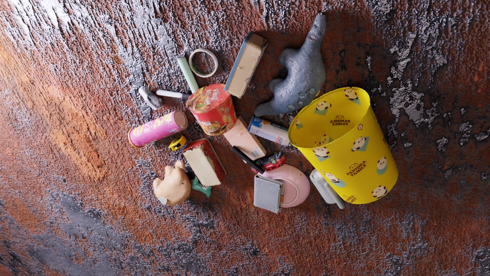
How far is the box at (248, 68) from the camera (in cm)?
95.8
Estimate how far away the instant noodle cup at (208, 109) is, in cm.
105.0
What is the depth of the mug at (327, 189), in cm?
110.6
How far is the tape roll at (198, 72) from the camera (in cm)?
103.0
